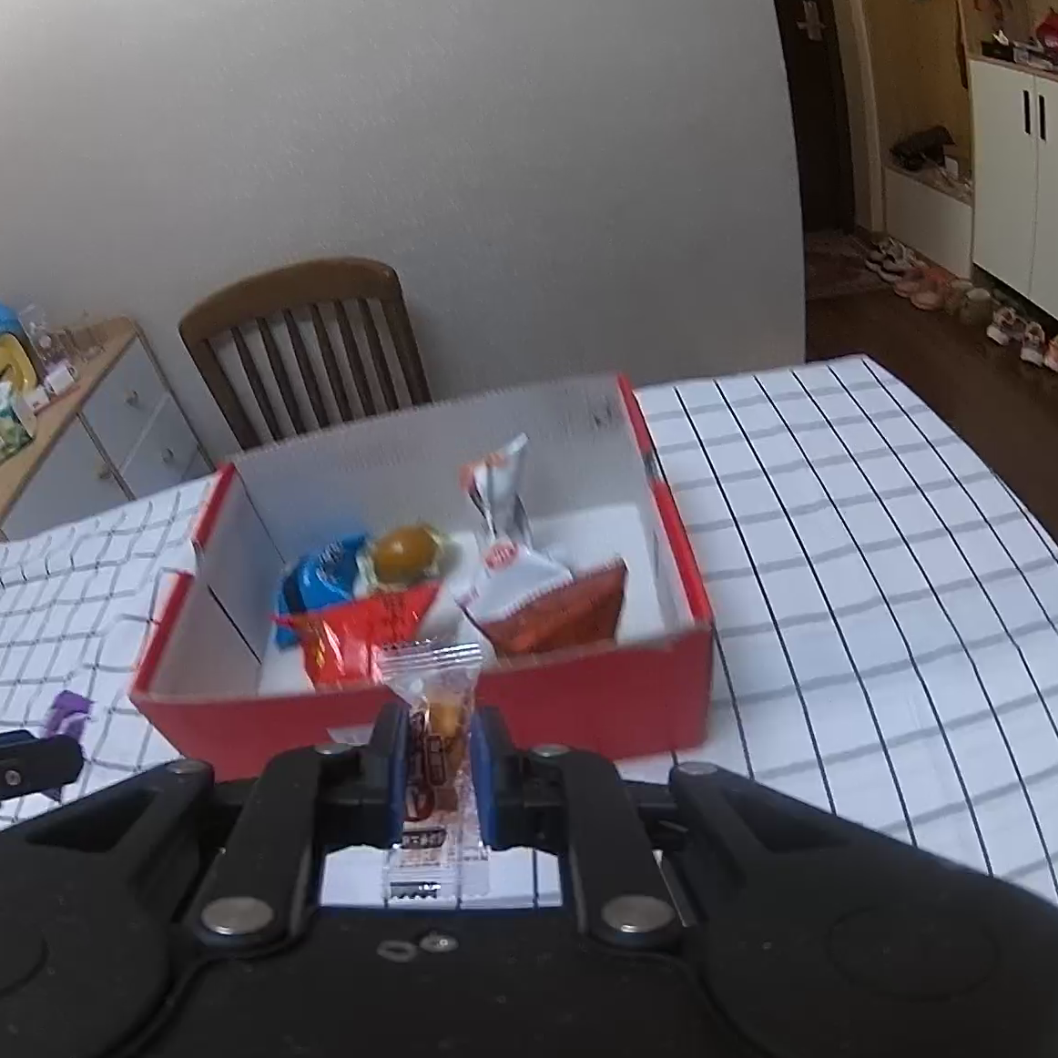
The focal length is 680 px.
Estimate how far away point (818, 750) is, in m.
0.300
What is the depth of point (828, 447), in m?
0.453
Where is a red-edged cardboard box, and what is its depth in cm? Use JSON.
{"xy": [235, 699], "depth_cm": 29.2}
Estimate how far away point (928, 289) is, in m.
1.858
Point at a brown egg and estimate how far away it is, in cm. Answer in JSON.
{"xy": [407, 552], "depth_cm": 45.6}
